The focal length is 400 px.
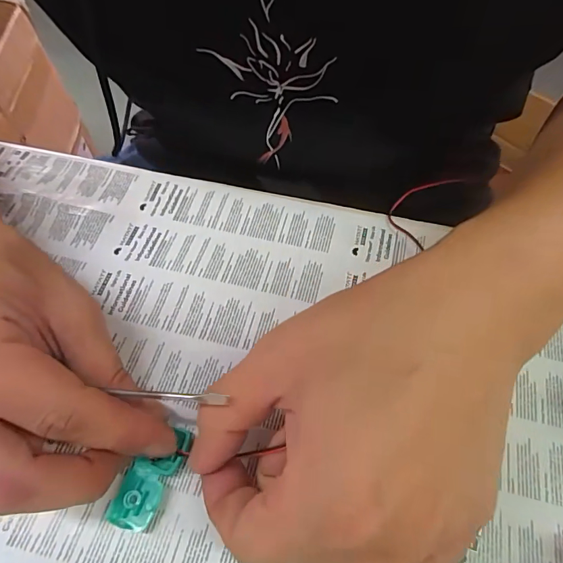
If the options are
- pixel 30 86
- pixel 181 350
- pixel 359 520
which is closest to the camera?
pixel 359 520

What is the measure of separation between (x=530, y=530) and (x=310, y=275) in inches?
6.03

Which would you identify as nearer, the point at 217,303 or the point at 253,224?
the point at 217,303

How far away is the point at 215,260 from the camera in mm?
228

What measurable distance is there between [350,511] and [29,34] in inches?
33.29

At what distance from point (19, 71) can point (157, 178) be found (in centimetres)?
57.1

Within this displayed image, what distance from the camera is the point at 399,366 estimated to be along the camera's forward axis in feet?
0.365

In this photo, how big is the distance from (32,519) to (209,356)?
3.85 inches

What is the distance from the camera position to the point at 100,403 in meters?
0.139

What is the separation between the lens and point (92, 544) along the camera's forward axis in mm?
148

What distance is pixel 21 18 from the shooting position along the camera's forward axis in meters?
0.674

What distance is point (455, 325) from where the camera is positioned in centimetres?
11.9

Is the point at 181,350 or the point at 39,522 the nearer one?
the point at 39,522

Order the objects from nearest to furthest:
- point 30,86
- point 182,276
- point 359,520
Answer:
point 359,520
point 182,276
point 30,86

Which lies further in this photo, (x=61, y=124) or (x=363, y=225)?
(x=61, y=124)

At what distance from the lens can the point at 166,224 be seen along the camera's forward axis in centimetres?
24.2

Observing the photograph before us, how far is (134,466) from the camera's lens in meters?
0.160

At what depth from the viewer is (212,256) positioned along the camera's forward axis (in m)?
0.230

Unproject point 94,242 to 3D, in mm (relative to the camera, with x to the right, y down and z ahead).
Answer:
(-107, -21, 233)

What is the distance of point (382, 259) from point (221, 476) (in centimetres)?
14.4

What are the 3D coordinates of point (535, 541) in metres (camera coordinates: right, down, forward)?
(0.104, 0.106, 0.152)

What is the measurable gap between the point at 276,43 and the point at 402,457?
8.88 inches

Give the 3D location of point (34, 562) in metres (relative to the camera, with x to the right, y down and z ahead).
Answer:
(-0.096, 0.109, 0.143)
